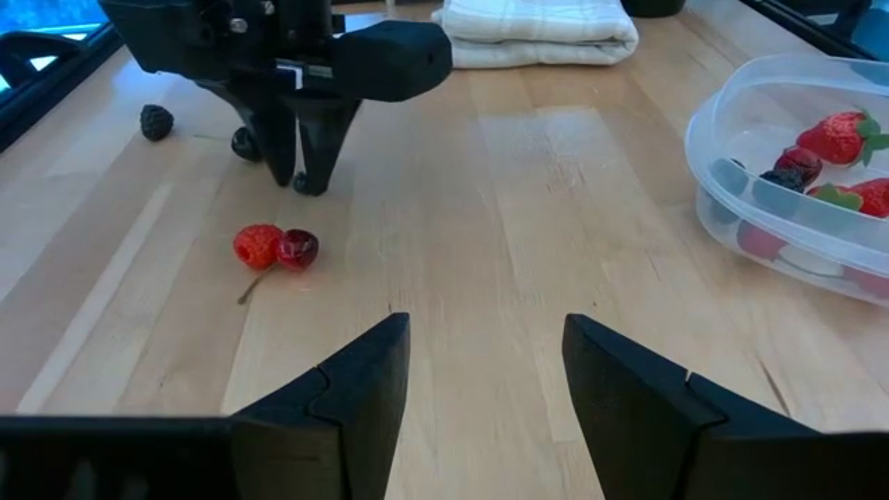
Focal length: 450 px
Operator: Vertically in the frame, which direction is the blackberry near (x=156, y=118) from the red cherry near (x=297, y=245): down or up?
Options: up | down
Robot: up
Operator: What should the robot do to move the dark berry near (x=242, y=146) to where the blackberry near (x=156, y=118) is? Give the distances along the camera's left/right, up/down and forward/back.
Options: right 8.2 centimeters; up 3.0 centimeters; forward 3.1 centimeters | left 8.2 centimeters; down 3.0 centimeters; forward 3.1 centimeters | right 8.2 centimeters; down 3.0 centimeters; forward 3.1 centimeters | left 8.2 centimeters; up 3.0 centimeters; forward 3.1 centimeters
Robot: left 8.2 centimeters; up 3.0 centimeters; forward 3.1 centimeters
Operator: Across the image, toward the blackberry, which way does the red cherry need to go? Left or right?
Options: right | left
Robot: left
